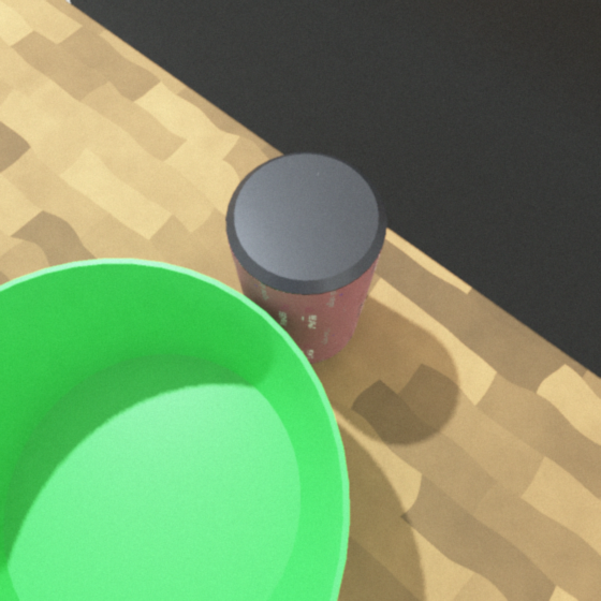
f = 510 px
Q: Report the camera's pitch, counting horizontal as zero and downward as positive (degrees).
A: 69
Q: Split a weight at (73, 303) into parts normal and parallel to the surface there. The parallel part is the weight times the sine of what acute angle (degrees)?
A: 86
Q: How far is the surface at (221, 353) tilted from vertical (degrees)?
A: 21
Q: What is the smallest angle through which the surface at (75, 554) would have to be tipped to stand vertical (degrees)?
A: 90
